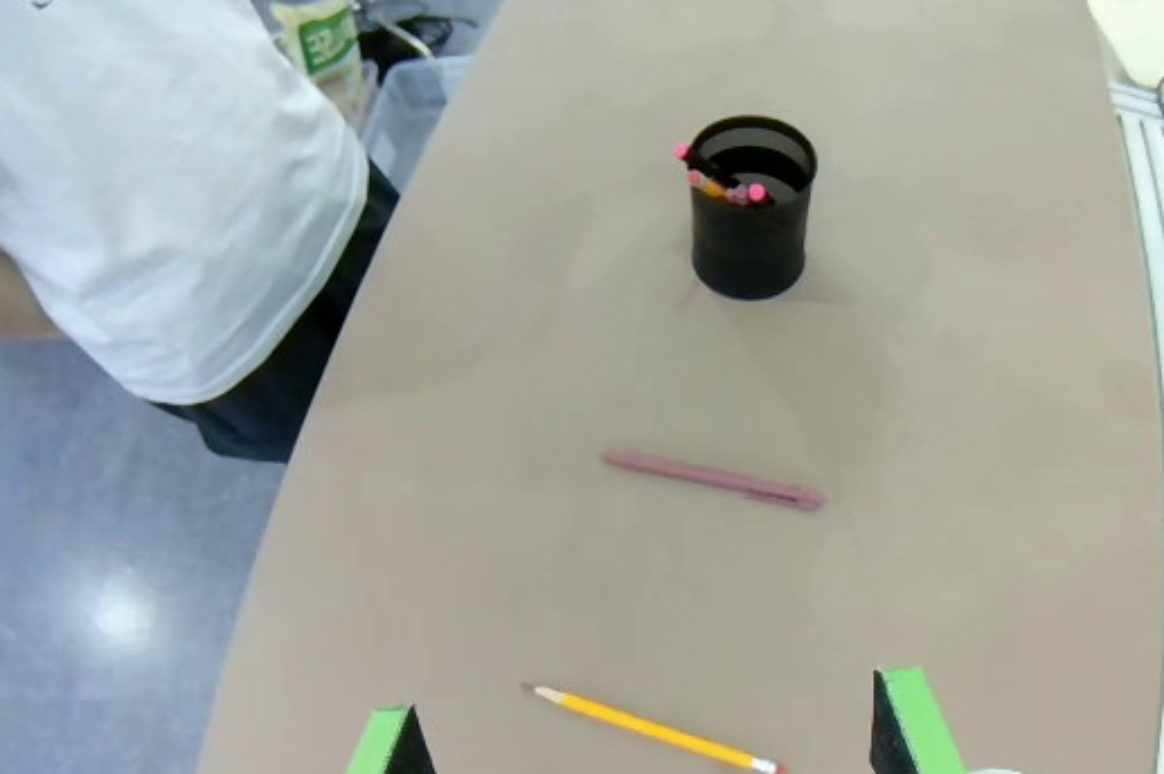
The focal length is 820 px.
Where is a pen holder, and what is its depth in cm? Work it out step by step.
Location: (748, 257)
Opposite edges: (692, 208), (807, 208)
Apparent span = 807 - 692 = 115 px
True span: about 7.2 cm
Depth = focal length * true span / apparent span = 820 * 7.2 / 115 = 51.3 cm
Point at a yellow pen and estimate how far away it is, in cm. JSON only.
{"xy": [568, 700], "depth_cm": 46.6}
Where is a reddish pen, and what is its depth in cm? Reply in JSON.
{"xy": [647, 464], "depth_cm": 52.0}
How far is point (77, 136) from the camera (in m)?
0.461
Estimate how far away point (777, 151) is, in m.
0.515
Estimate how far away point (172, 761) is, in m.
1.407
